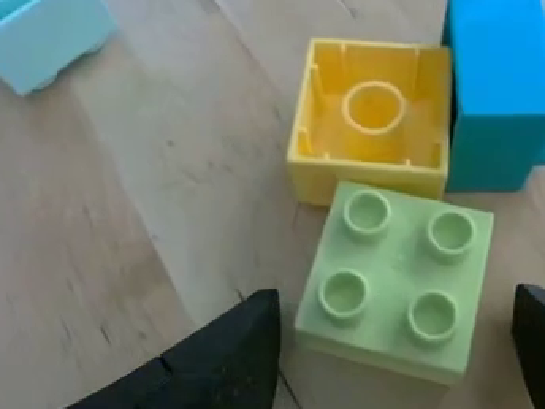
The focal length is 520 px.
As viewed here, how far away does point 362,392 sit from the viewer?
103 mm

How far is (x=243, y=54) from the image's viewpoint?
0.483ft

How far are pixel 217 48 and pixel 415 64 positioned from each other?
0.062 metres

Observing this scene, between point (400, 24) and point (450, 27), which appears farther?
point (400, 24)

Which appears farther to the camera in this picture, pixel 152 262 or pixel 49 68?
pixel 49 68

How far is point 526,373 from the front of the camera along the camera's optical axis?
3.60 inches

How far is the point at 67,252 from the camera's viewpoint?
0.130 metres

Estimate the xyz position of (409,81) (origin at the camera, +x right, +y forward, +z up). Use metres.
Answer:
(0.030, 0.110, 0.027)

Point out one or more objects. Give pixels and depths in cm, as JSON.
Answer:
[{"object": "pale green block", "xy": [396, 281], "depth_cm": 9.2}, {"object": "yellow block", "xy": [369, 119], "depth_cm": 11.2}]

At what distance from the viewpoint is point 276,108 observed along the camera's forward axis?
0.138m

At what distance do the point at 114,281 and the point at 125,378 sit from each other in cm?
5.6

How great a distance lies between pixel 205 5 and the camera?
6.20 inches

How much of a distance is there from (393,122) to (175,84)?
67mm

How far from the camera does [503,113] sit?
3.56 inches

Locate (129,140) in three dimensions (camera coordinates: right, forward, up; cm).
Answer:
(-3.6, 14.1, 1.6)

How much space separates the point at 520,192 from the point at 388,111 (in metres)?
0.038

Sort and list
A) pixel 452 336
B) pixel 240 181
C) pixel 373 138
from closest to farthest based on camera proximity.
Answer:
1. pixel 452 336
2. pixel 373 138
3. pixel 240 181

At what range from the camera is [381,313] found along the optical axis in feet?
0.295
